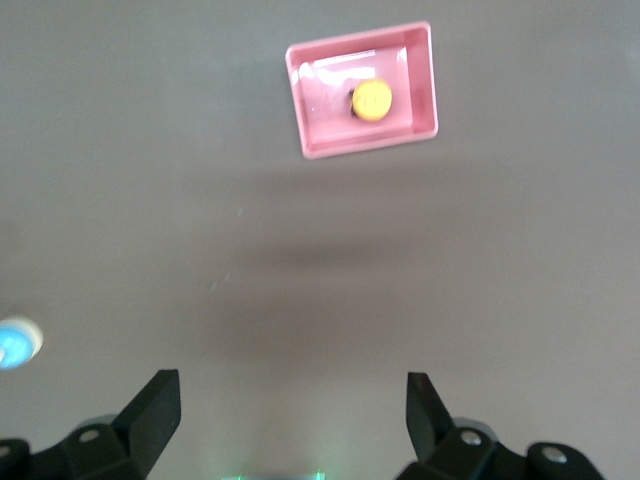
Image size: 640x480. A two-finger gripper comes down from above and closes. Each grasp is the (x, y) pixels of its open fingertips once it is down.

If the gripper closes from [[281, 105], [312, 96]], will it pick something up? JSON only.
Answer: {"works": true}

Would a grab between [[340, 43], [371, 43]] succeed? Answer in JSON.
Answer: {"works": false, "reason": "too_narrow"}

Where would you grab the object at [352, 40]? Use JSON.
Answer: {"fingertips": [[352, 29], [355, 56]]}

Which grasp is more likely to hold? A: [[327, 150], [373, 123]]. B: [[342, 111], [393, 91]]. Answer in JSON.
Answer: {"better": "B", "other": "finger_hits_object"}

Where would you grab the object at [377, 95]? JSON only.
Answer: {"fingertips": [[360, 71], [374, 129]]}

